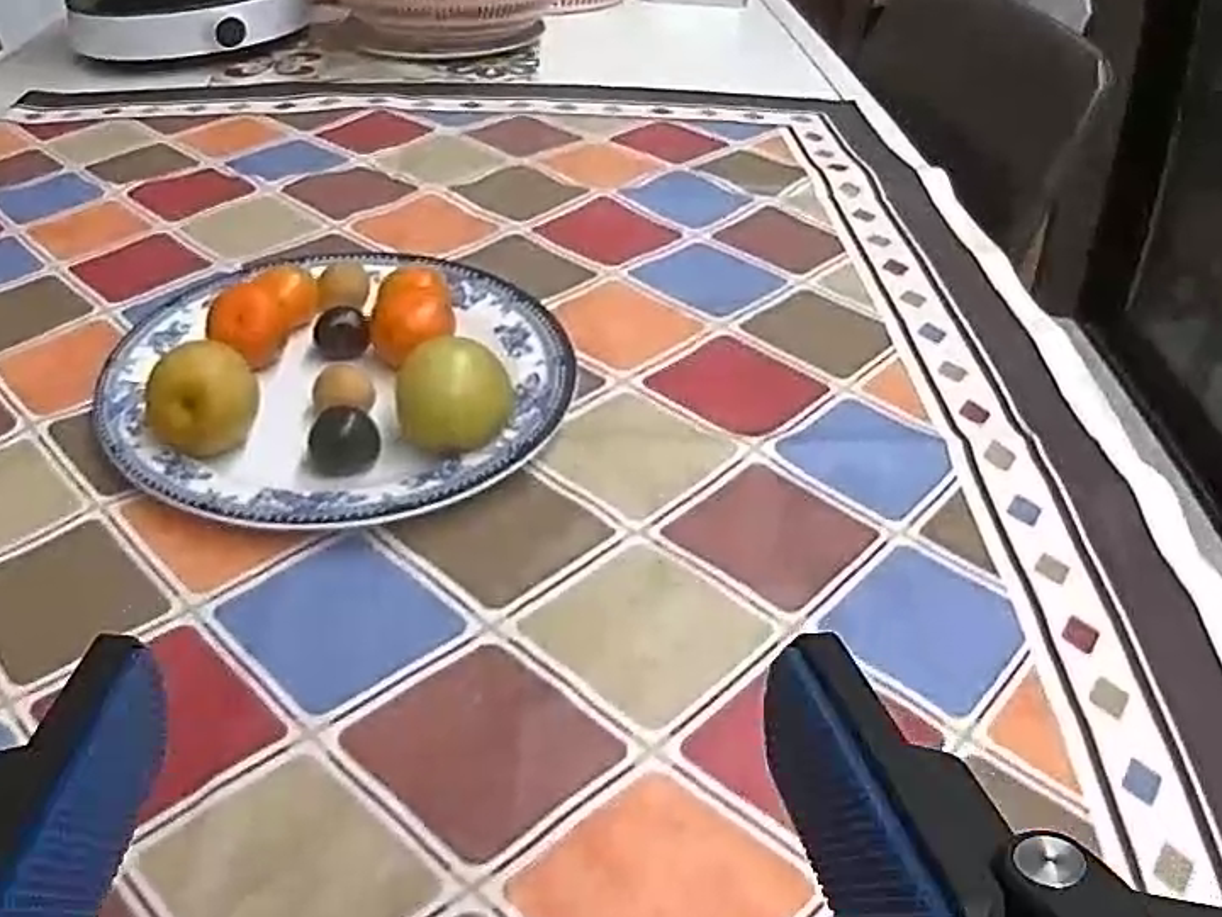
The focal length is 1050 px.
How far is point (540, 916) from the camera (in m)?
0.263
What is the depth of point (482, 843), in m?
0.284
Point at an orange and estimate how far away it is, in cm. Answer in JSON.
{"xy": [248, 320], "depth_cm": 47.0}
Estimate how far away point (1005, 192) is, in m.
0.692
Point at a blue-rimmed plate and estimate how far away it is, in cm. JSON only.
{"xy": [258, 488], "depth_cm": 40.6}
